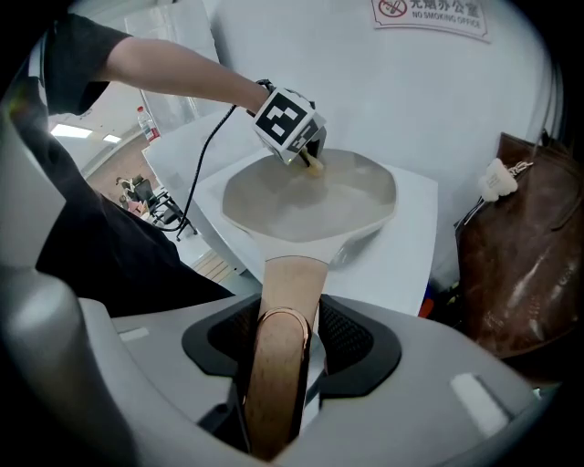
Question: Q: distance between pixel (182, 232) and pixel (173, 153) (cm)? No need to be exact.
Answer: 199 cm.

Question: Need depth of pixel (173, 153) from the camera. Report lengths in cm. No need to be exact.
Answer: 39 cm.

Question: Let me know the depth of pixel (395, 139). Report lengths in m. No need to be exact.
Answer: 0.27 m.

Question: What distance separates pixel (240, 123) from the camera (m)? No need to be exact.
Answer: 0.52 m.

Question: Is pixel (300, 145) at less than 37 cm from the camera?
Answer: Yes.

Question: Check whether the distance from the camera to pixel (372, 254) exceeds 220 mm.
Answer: No.

